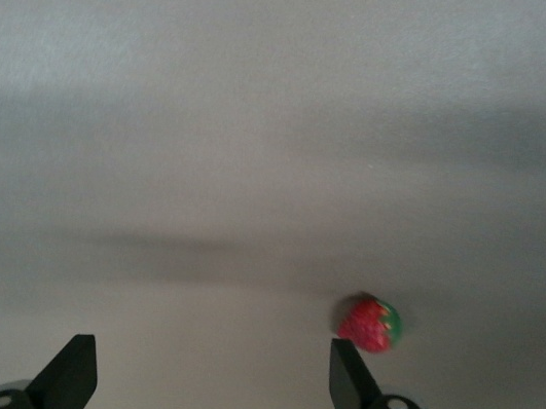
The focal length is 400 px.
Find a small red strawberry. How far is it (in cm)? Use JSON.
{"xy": [373, 326], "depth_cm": 23.7}
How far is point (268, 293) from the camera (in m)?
0.26
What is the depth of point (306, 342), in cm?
26.9
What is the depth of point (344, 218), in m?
0.24
